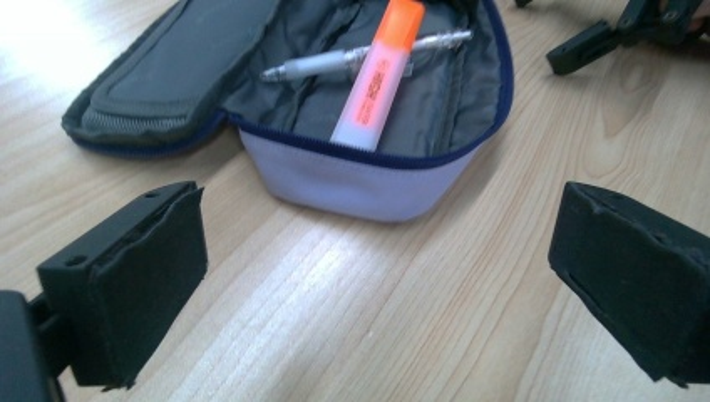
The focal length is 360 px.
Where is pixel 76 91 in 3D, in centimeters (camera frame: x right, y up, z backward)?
(-18.3, 7.2, -23.8)

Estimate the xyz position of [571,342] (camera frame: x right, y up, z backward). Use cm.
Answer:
(10.0, -6.5, -16.5)

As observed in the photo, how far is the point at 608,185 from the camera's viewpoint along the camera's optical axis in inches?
8.55

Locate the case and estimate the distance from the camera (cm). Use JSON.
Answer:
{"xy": [369, 180], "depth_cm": 17.0}

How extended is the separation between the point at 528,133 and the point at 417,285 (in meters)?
0.135

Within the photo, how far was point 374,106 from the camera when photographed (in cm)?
20.2

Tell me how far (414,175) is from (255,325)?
99 mm

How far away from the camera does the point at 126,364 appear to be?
6.6cm

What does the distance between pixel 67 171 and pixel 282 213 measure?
0.411ft

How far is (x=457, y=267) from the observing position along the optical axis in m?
0.183

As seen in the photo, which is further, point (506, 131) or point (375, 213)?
point (506, 131)

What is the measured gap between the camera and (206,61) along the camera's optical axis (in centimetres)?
21.4

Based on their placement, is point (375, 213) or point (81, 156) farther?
point (81, 156)

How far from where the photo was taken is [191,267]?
0.088 m

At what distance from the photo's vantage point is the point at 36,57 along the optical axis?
0.254m

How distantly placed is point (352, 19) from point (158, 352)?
10.20 inches

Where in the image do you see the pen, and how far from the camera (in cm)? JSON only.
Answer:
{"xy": [360, 57], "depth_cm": 23.1}

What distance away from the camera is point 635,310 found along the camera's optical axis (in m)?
0.070

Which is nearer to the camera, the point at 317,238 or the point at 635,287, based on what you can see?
the point at 635,287

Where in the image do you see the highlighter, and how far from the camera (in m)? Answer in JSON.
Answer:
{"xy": [377, 76], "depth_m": 0.209}
